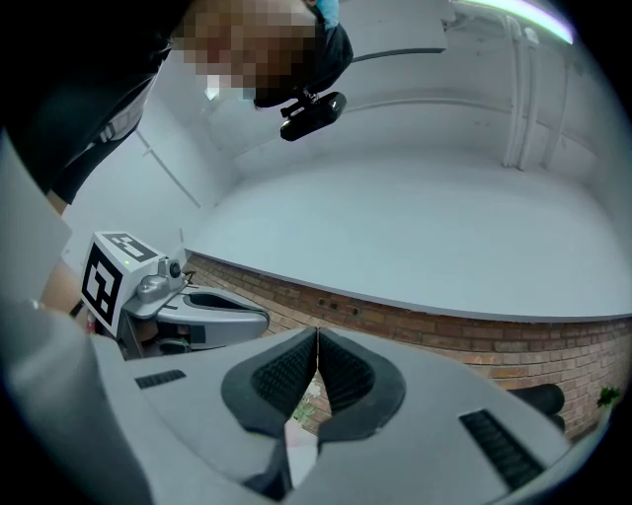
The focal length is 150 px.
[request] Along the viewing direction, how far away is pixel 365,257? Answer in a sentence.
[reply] Pixel 365,257 is at a depth of 713 millimeters.
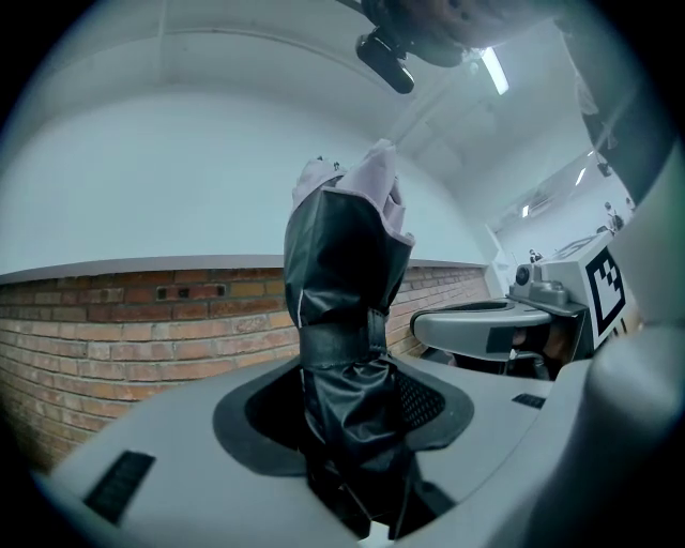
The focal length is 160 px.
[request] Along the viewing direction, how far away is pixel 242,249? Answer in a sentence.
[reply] Pixel 242,249 is at a depth of 395 millimeters.
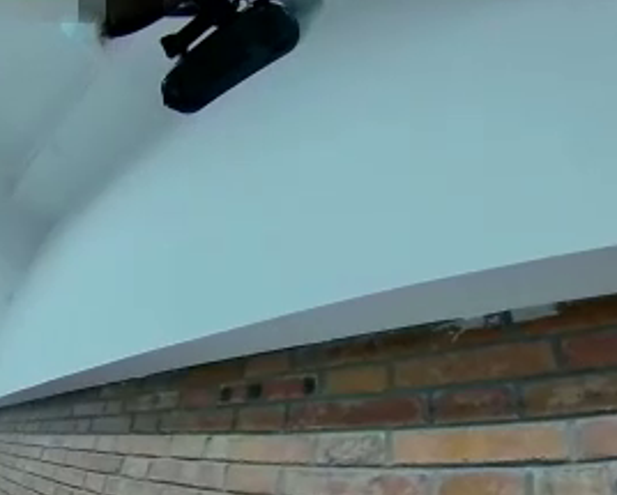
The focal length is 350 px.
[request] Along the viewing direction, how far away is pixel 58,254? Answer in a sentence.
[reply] Pixel 58,254 is at a depth of 1802 millimeters.
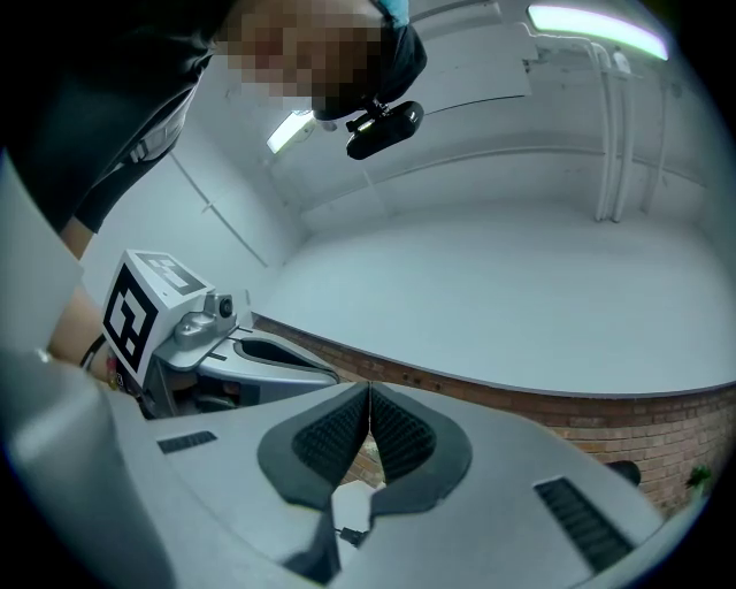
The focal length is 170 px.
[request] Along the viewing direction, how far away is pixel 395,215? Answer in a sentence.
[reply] Pixel 395,215 is at a depth of 2068 millimeters.
